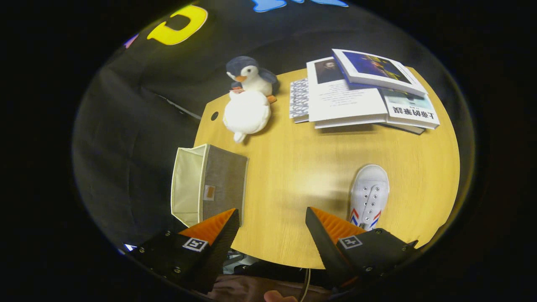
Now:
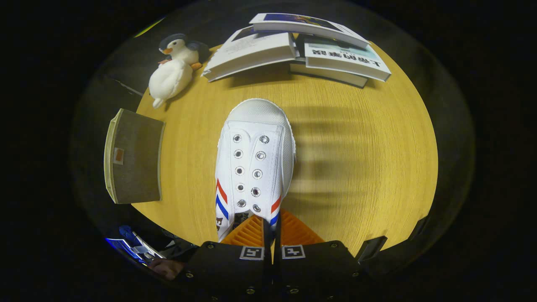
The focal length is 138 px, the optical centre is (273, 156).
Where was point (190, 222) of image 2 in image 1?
[278, 247]
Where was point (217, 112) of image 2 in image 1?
[315, 155]
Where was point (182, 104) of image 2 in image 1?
[269, 141]
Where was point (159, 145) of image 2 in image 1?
[243, 178]
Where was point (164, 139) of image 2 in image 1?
[250, 173]
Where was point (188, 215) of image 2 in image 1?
[278, 241]
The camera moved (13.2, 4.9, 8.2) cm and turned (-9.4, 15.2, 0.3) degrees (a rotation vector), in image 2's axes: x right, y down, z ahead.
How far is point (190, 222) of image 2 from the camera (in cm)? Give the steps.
In image 1: (278, 247)
Lens distortion: too large to triangulate
Depth ≈ 25.1 cm
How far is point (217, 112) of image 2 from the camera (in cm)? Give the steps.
In image 1: (315, 155)
Lens distortion: too large to triangulate
Depth ≈ 25.9 cm
